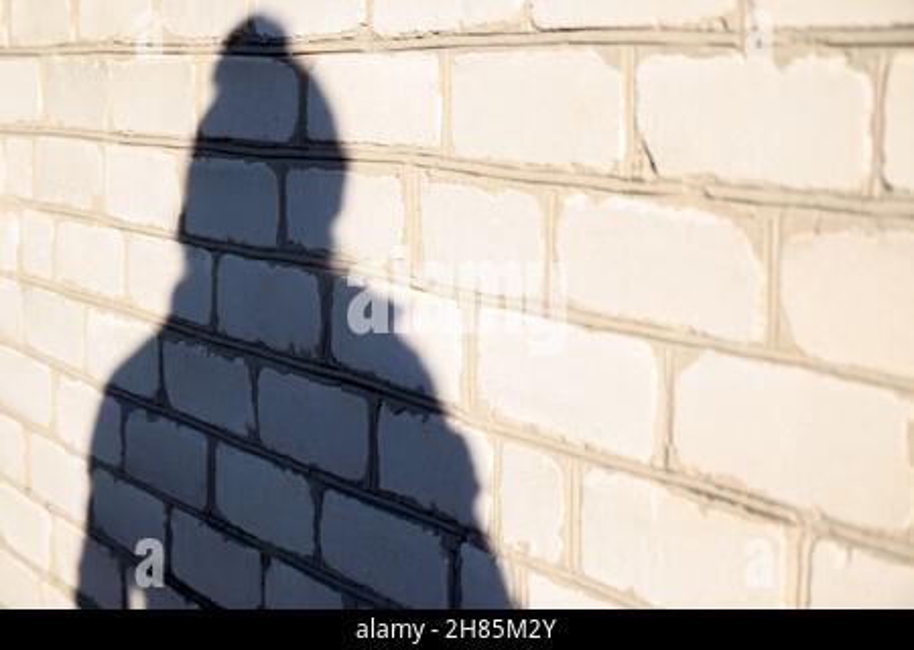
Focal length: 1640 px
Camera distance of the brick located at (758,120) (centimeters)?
110.4 centimeters
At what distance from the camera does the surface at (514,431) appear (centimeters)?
128.7 centimeters
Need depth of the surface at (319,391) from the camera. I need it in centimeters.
144.9 centimeters
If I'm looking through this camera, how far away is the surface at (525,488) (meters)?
1.286 meters
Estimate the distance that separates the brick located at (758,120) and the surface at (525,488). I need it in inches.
14.0 inches
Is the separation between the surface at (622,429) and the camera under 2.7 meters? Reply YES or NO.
YES
